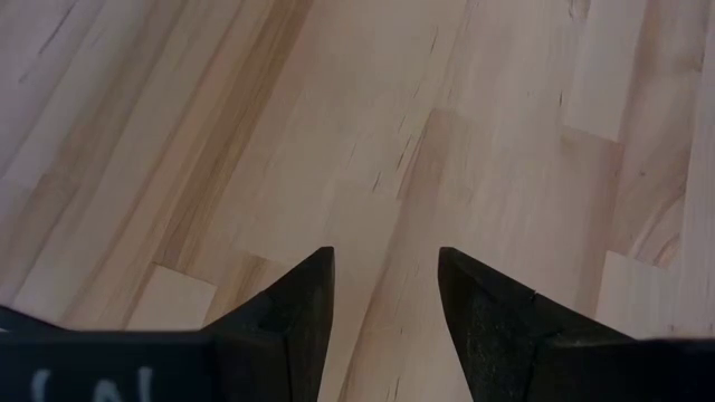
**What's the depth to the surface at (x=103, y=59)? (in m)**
Roughly 0.260 meters.

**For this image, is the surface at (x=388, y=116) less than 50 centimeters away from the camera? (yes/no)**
yes

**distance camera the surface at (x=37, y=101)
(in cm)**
I'd estimate 25.1 centimeters.

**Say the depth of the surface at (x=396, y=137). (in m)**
It's about 0.254 meters away.

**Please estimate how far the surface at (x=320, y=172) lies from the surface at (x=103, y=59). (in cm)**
Somewhere around 18.1 centimeters.

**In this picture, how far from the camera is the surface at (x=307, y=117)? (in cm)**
Maybe 25.4 centimeters.

